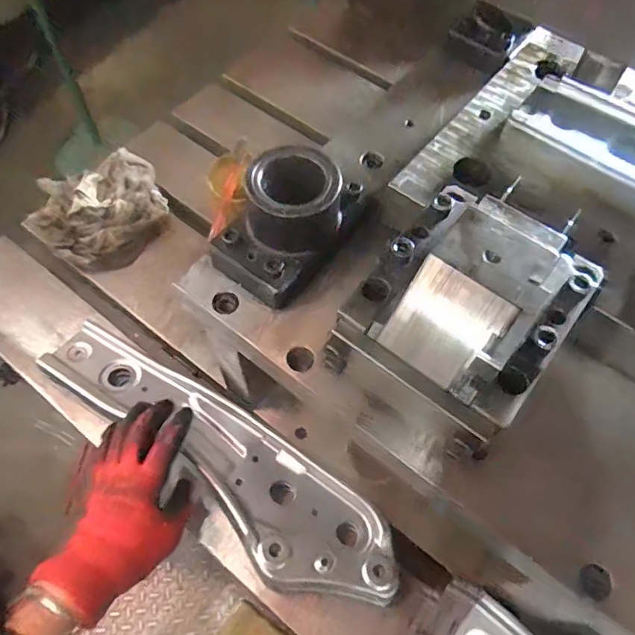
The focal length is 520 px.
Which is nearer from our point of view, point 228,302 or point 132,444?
point 228,302

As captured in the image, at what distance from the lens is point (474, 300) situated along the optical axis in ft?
1.045

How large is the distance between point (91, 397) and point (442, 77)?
51.4 cm

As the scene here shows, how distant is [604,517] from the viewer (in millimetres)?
360

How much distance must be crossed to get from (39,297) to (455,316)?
57.4 centimetres

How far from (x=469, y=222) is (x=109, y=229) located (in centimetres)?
52.5

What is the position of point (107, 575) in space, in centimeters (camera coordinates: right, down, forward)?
(-16.8, 20.6, 41.9)

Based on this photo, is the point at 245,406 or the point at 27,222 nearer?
the point at 245,406

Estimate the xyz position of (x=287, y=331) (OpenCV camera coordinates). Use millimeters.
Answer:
(-23, 11, 411)

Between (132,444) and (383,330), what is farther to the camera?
(132,444)

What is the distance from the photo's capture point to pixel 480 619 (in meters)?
0.447

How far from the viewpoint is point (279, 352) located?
402 mm

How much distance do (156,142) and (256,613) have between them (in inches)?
27.77

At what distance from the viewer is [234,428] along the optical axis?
572 millimetres

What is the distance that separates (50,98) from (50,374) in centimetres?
231.1

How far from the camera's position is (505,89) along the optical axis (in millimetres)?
475

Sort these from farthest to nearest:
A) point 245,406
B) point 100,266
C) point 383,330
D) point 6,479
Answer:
point 6,479
point 100,266
point 245,406
point 383,330

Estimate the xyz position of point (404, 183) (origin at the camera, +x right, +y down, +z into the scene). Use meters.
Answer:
(0.069, -0.107, 0.417)

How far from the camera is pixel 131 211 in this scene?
2.294ft

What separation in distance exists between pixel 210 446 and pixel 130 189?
380 mm

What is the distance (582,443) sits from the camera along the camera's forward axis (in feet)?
1.257

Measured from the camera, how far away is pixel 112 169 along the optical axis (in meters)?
0.747

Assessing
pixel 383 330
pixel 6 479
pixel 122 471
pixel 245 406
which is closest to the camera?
pixel 383 330
